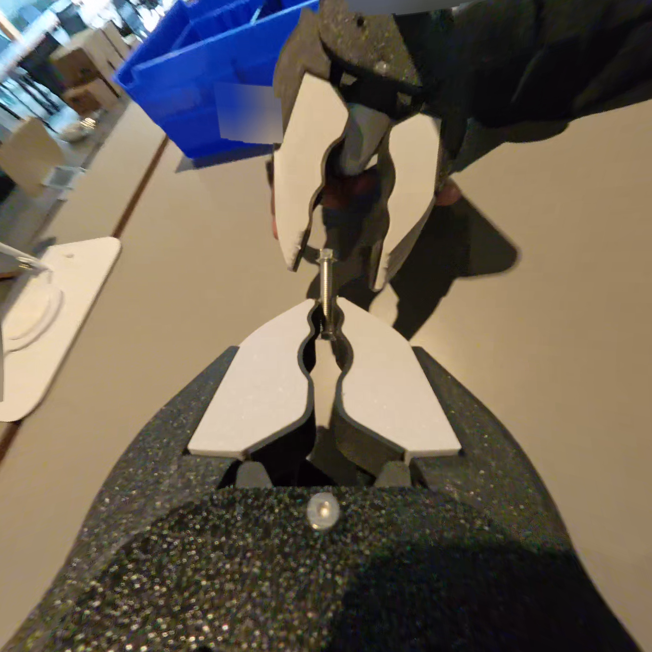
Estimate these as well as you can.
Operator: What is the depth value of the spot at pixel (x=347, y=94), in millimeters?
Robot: roughly 146 mm
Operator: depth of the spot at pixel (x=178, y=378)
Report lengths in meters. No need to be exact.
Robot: roughly 0.23 m
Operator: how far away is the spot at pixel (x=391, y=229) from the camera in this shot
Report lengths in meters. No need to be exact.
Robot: roughly 0.14 m
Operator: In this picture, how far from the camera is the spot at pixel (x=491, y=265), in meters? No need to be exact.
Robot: roughly 0.19 m
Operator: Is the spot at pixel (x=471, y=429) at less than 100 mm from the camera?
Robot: yep
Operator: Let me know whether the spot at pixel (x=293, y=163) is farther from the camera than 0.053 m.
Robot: yep
